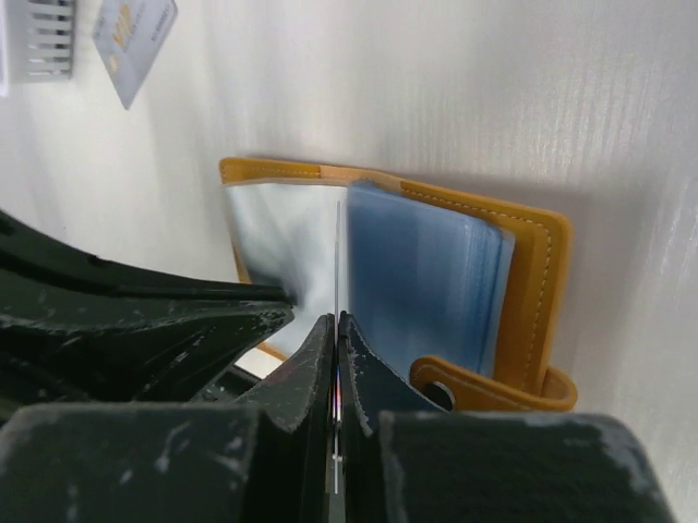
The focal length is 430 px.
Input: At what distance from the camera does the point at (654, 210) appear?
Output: 0.105 meters
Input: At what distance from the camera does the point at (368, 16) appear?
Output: 0.140 meters
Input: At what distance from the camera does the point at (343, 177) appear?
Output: 0.163 meters
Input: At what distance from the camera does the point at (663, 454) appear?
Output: 0.119 meters
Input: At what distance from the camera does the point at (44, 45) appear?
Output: 0.269 meters
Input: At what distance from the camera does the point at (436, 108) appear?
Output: 0.134 meters
